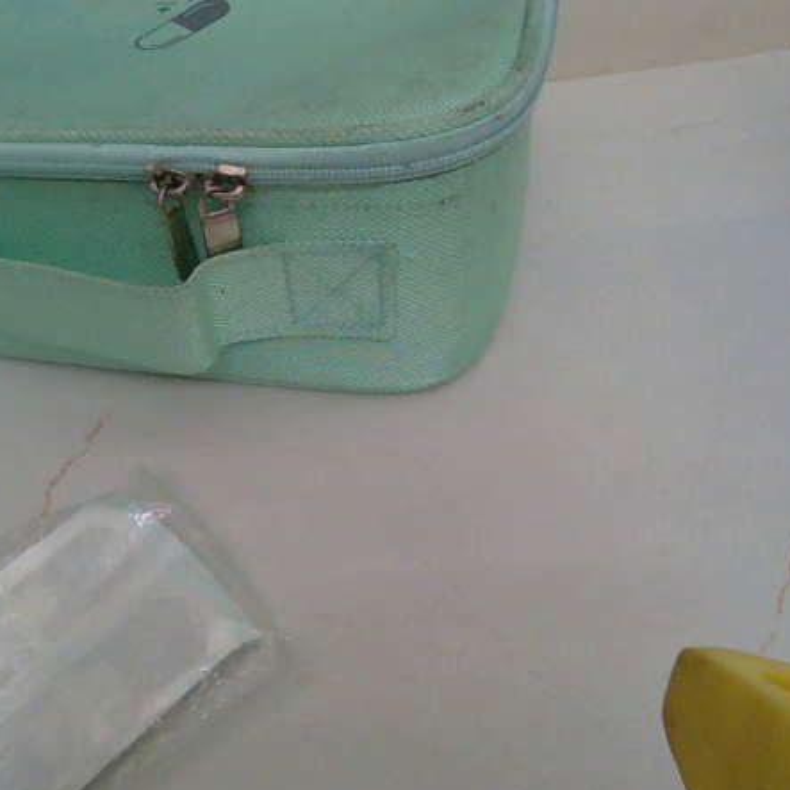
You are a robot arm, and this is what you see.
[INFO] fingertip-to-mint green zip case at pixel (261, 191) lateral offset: Left: 1.3 cm.
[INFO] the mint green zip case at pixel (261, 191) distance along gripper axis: 12.2 cm.
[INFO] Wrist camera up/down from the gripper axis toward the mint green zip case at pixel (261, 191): Up.
